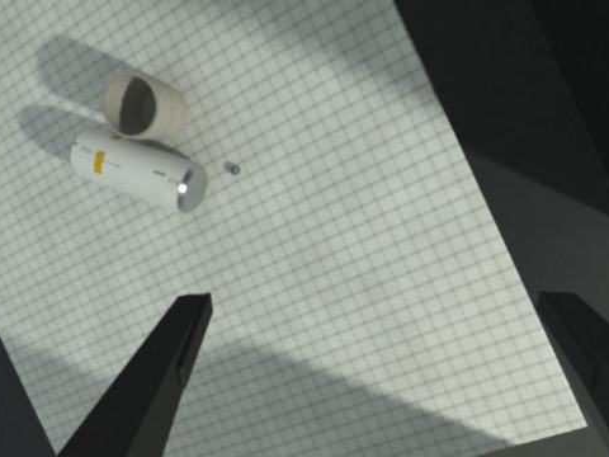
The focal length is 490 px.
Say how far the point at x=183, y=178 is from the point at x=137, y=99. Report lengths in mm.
109

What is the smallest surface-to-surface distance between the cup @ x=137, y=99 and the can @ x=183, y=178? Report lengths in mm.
8

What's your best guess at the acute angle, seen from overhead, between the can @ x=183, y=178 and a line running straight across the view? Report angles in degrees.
17

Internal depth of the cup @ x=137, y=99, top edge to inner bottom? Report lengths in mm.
56

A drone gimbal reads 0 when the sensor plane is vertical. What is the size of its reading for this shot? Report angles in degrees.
72

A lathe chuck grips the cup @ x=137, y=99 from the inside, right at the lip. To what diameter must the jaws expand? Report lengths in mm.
55

